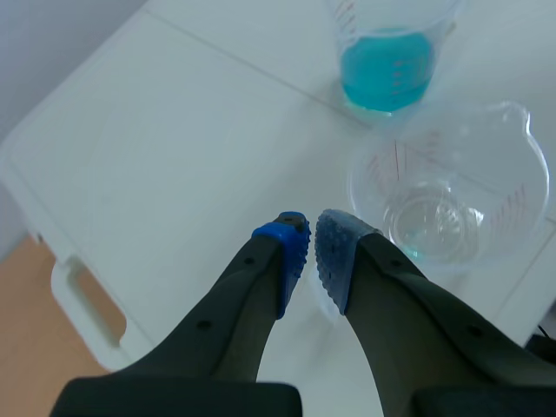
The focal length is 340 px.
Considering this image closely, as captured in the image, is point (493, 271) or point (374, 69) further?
point (374, 69)

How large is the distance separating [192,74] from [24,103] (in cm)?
35.1

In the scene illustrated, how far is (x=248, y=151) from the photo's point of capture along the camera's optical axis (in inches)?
12.57

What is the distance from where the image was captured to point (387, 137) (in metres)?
0.288

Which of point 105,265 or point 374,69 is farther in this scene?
point 105,265

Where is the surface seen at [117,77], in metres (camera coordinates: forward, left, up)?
(0.408, 0.196, 0.166)

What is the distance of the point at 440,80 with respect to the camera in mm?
299

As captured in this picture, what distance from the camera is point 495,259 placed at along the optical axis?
230 millimetres

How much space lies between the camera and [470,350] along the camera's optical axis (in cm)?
7.4

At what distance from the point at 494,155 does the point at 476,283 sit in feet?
0.336

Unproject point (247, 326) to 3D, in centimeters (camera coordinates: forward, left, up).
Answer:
(9.4, 0.9, -3.1)

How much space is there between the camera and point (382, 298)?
0.108m

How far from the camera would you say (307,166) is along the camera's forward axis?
0.297 m

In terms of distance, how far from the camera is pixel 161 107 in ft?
1.217

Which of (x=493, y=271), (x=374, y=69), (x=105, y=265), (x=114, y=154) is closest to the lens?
(x=493, y=271)

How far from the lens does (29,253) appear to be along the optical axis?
0.627 meters

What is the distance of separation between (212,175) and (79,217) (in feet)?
0.468

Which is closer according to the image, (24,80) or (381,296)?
(381,296)

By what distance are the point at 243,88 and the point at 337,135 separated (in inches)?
4.69

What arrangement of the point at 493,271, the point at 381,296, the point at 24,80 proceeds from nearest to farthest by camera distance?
the point at 381,296 → the point at 493,271 → the point at 24,80

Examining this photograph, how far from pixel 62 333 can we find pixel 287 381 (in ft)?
1.573

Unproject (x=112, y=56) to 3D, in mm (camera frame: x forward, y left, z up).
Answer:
(426, 212, 201)

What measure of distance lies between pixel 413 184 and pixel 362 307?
0.171 meters
